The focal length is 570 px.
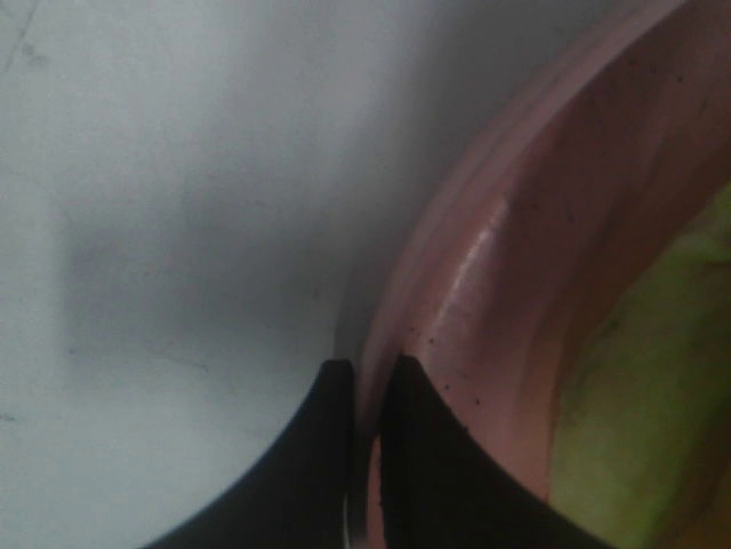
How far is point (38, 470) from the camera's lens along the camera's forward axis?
0.135 meters

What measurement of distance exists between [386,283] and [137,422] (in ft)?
0.217

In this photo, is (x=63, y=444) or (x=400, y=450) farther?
(x=63, y=444)

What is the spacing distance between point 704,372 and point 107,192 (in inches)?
5.01

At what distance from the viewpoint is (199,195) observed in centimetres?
11.3

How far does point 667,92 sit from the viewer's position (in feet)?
0.367

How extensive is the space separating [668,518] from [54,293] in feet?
0.457

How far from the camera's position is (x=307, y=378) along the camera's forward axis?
13.4 cm

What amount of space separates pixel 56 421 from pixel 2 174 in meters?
0.057

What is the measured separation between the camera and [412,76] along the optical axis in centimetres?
11.0

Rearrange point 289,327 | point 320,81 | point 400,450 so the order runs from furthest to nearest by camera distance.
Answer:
point 289,327, point 320,81, point 400,450

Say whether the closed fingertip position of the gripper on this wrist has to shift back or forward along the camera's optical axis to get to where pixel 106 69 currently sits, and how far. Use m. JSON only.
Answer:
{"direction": "back", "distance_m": 0.018}

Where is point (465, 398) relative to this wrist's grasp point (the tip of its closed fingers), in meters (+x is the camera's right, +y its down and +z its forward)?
(0.023, 0.002, 0.011)

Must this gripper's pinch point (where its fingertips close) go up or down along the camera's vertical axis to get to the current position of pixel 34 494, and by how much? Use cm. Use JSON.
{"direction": "down", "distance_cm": 2.6}

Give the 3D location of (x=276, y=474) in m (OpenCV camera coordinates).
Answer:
(-0.012, 0.029, 0.075)

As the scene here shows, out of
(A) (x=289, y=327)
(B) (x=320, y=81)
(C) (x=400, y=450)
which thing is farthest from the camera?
(A) (x=289, y=327)

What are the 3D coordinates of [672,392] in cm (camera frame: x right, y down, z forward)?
(6.6, 3.0, 12.4)

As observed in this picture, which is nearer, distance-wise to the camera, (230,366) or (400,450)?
(400,450)

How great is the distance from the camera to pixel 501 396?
0.438ft

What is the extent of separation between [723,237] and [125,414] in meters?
0.134

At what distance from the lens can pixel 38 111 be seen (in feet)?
0.341

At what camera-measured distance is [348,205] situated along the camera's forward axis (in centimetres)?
11.8

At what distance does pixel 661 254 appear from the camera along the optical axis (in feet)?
0.403

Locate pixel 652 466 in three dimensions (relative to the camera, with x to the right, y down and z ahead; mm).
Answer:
(64, 47, 127)

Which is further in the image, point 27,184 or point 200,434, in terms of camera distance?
point 200,434

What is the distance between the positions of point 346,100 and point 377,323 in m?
0.049

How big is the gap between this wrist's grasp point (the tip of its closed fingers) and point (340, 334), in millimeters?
17
